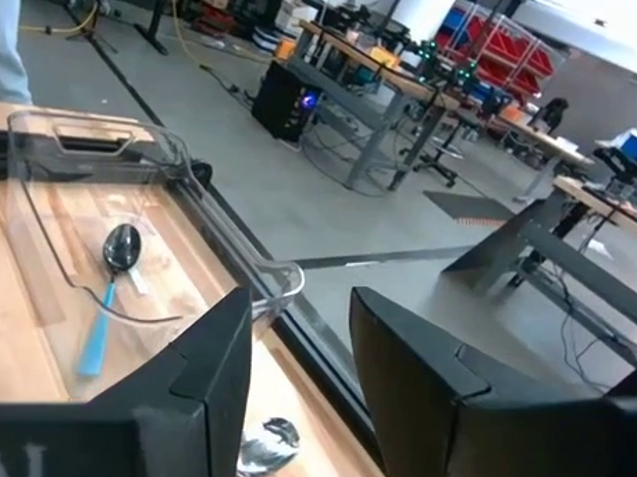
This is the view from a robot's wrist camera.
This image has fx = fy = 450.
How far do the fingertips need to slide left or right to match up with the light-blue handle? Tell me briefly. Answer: Estimate: 5.8 inches to the left.
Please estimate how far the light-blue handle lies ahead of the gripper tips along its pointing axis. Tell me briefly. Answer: 8.1 inches from the fingertips.
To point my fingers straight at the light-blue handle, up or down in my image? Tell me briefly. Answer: Nudge it down.
